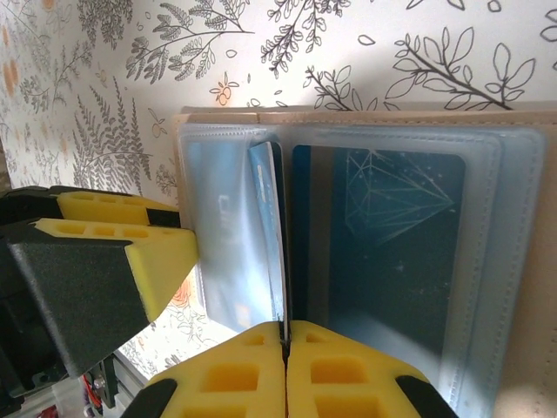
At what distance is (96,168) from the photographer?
268 millimetres

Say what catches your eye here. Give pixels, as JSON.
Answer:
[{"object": "thin blue credit card", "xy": [277, 236]}]

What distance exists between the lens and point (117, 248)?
0.124 m

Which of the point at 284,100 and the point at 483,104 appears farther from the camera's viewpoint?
the point at 284,100

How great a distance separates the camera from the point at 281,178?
114 millimetres

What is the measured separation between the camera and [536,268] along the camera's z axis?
0.262 feet

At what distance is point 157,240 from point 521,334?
4.90 inches

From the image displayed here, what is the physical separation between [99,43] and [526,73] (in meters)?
0.238

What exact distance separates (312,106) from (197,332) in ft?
0.507

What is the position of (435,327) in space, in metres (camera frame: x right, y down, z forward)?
(0.043, 0.033, 0.094)

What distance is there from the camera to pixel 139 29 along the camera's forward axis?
182mm

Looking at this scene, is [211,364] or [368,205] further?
[368,205]

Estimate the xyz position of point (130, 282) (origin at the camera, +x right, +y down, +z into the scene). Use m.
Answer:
(-0.058, 0.028, 0.129)

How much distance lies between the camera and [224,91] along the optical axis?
14.4 centimetres

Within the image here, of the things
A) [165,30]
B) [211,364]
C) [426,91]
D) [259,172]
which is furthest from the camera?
[165,30]

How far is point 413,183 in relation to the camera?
0.091m

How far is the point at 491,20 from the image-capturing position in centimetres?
7.7
